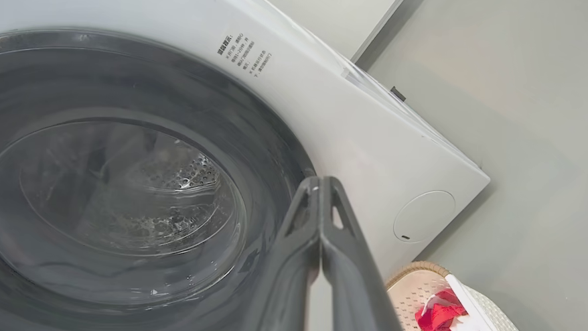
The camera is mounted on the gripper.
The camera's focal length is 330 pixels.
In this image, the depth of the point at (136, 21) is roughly 33.3 cm.
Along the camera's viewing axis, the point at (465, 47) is 76.3 cm out.
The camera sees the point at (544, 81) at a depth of 54.0 cm.
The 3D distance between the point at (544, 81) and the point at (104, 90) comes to 66.4 cm.
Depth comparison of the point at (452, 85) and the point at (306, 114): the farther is the point at (452, 85).
